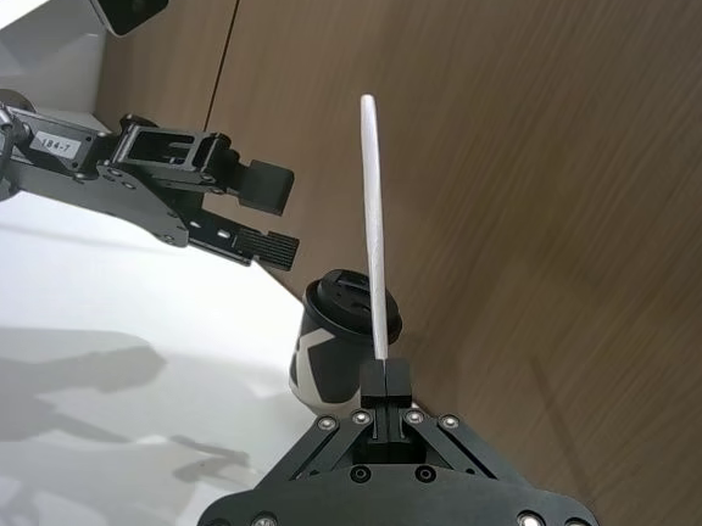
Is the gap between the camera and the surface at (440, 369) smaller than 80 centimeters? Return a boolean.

true

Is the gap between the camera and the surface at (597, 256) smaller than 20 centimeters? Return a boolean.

false

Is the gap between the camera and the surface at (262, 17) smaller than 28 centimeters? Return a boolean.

false

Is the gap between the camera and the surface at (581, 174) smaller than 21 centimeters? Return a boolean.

false

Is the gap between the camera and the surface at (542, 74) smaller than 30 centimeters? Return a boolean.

false

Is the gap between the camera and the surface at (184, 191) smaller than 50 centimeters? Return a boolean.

true

